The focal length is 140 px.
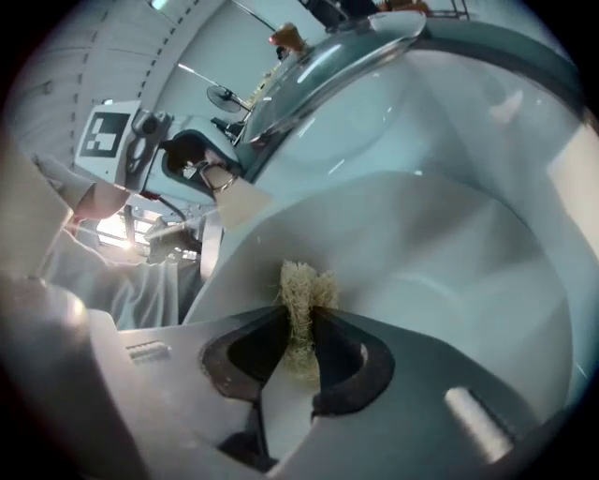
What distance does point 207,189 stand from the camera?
5.47 inches

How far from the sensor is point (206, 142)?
133 mm

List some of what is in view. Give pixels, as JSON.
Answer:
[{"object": "tan fibre scrubber", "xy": [301, 287]}]
